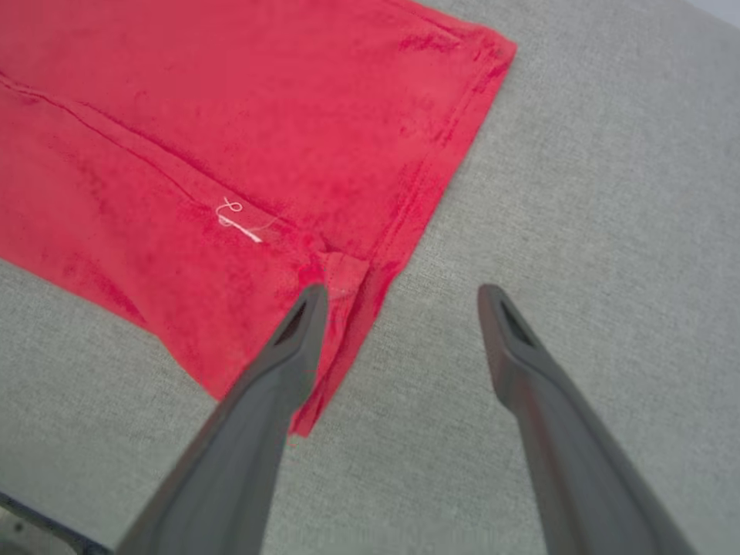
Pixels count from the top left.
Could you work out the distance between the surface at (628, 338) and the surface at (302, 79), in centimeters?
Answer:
Just about 23.6 cm.
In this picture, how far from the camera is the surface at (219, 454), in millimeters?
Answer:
Its depth is about 64 mm.
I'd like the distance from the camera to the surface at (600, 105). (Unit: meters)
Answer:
Approximately 0.230 m.
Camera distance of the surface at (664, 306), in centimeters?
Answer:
That's 20.8 cm.
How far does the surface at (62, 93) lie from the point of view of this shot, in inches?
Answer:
8.3 in from the camera.
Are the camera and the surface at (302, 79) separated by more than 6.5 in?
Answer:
Yes
